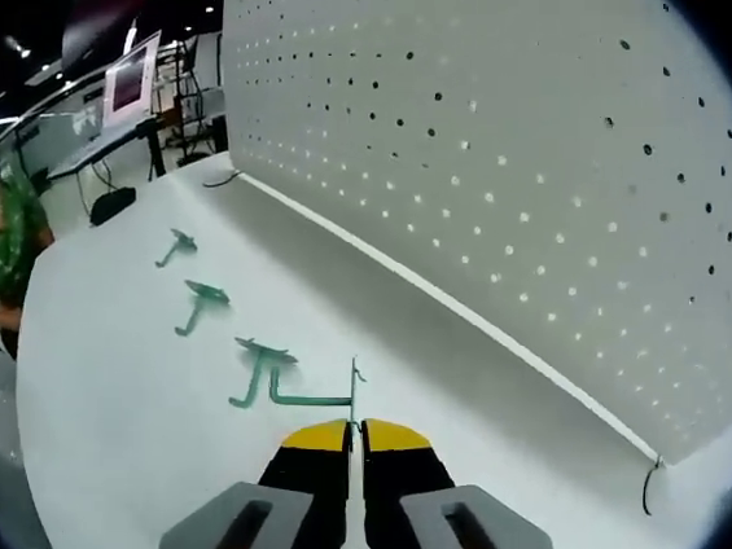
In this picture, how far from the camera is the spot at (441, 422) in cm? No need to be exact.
The depth of the spot at (441, 422) is 15 centimeters.

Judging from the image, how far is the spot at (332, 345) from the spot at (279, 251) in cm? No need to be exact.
Between the spot at (332, 345) and the spot at (279, 251), the distance is 12 centimeters.

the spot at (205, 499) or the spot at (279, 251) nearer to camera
Looking at the spot at (205, 499) and the spot at (279, 251), what sits nearer the lens is the spot at (205, 499).

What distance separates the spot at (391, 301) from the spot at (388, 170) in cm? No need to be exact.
A string stretched from the spot at (391, 301) to the spot at (388, 170) would measure 10 centimeters.

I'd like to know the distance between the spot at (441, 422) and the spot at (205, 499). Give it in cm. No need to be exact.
The estimated distance from the spot at (205, 499) to the spot at (441, 422) is 15 centimeters.

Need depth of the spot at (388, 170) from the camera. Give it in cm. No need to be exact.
The spot at (388, 170) has a depth from the camera of 20 centimeters.

